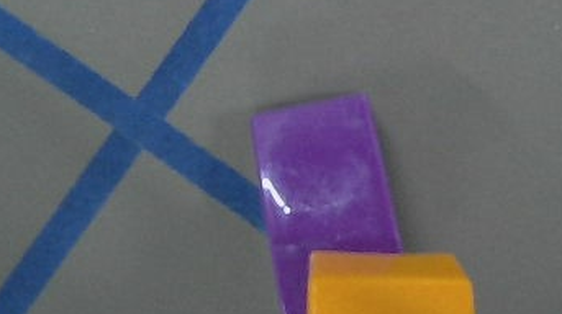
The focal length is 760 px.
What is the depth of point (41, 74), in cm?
21.0
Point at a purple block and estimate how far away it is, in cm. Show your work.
Location: (321, 175)
Endpoints: (274, 257), (398, 233)
Span in the image = √((398 − 274)² + (257 − 233)²) = 126 px
Physical span ≈ 3.0 cm
Depth = focal length × physical span / span in the image = 760 × 3.0 / 126 = 18.1 cm
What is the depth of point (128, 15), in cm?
21.0
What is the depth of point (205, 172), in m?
0.211
